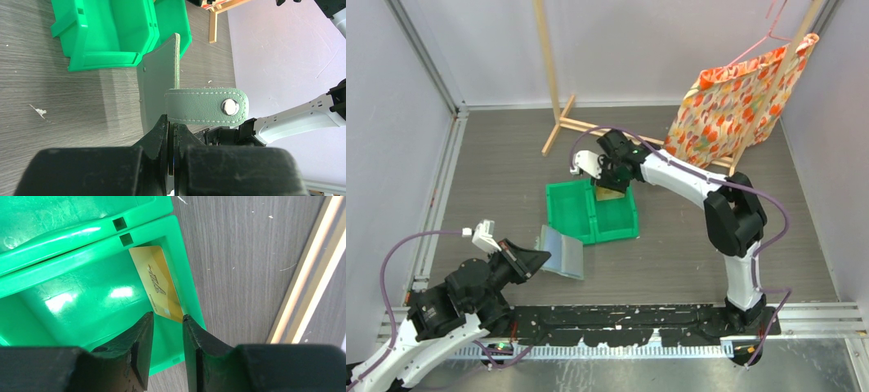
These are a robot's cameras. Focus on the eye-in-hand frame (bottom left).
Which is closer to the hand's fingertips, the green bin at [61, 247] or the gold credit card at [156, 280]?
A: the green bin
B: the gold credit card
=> B
